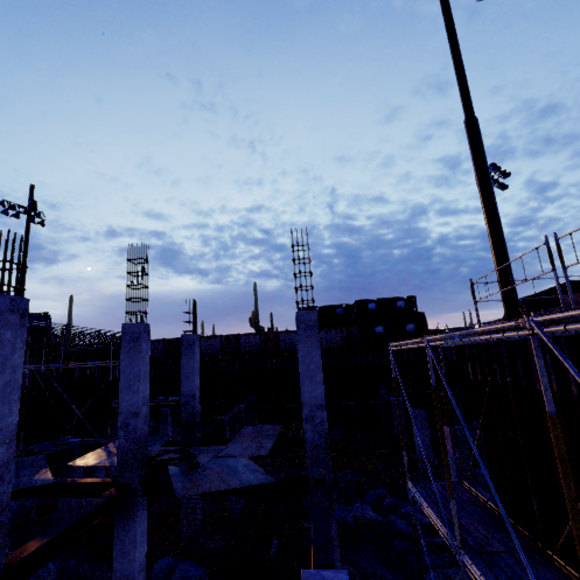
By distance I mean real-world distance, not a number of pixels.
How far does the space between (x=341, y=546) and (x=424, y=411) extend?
310 inches

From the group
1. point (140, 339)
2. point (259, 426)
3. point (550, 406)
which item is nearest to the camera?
point (550, 406)

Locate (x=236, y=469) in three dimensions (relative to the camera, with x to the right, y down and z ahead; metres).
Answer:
(-1.53, 4.94, 10.54)

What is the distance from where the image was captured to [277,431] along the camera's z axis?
1584 centimetres

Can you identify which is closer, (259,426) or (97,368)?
(259,426)

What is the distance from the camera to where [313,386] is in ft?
32.7

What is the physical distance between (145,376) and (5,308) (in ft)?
17.6

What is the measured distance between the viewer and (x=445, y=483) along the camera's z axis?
451 inches

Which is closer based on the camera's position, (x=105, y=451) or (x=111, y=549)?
(x=105, y=451)

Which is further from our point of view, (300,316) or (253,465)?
(253,465)

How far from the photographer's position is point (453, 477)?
47.3ft

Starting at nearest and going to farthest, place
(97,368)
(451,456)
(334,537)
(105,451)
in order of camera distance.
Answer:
(334,537) < (105,451) < (451,456) < (97,368)

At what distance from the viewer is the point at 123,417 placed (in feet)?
33.1

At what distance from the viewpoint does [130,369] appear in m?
10.3

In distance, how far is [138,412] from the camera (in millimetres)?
10081

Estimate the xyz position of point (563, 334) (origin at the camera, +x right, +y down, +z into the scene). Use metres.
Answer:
(4.24, 0.68, 6.27)

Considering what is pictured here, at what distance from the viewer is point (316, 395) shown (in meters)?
9.92

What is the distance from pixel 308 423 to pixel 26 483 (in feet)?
25.6

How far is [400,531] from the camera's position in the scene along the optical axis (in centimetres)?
1487

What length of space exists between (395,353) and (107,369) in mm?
23955

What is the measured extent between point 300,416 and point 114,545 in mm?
24962

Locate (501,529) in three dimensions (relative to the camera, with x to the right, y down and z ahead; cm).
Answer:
(438, 500, 858)

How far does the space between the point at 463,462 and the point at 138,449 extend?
1109 cm
